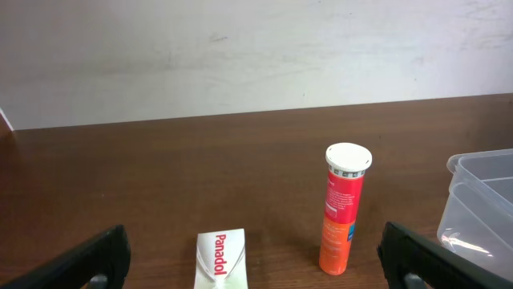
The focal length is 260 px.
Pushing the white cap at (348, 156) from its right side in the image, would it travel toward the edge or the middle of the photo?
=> the middle
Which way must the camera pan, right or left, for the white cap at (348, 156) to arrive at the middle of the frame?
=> right
